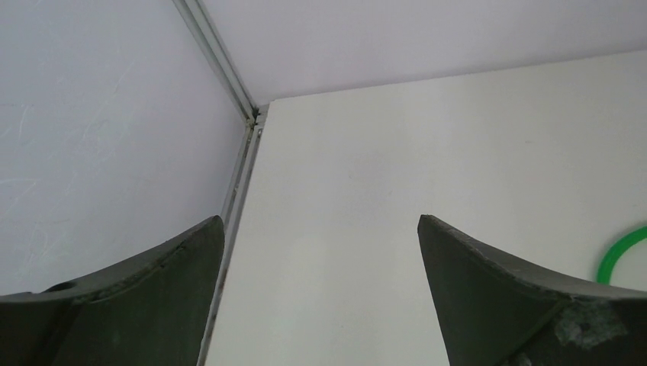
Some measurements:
Input: How much extra depth does the spot at pixel (x=402, y=96) have over the spot at pixel (x=82, y=85)? I need it in inches. Format: JSON
Output: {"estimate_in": 10.1}
Input: At what distance from the camera does the spot at pixel (x=474, y=308) appear? I need it in inches. Format: JSON
Output: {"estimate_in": 3.8}
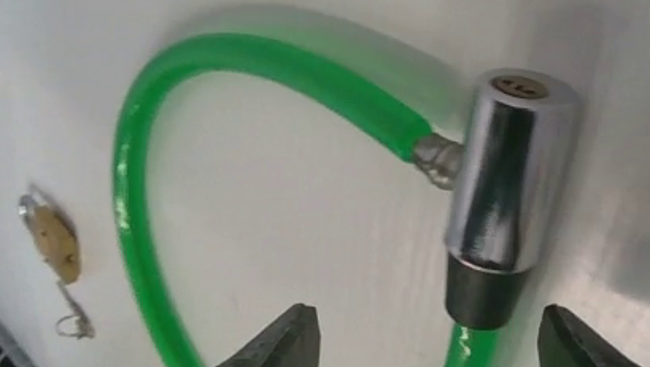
Input: At what distance from the camera does the spot at pixel (x=433, y=299) appear? I need it in inches. Format: JSON
Output: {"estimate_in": 7.6}
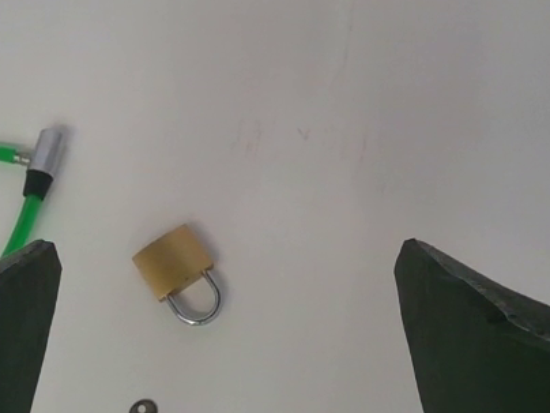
Input: At what distance from the camera does the spot at pixel (x=109, y=120) appear? I need it in inches. Format: JSON
Output: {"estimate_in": 19.4}
